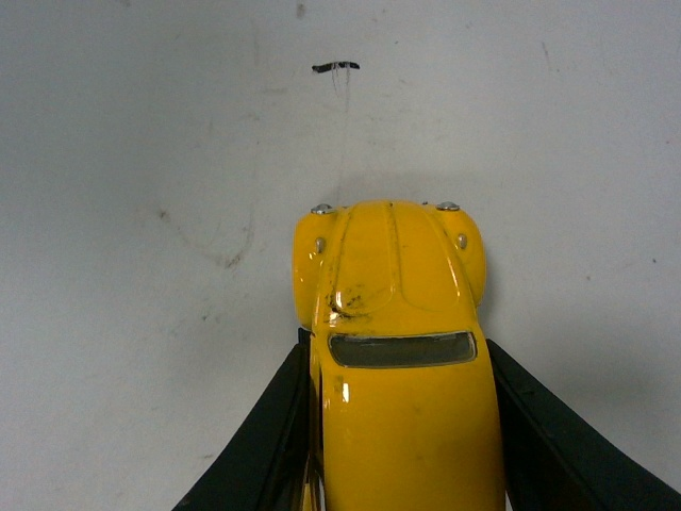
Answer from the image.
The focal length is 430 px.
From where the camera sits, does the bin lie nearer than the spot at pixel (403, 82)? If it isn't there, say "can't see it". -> can't see it
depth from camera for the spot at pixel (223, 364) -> About 11.3 centimetres
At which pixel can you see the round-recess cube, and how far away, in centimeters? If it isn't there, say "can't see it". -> can't see it
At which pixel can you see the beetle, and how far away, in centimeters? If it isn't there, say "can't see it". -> (393, 287), 8.9 centimetres
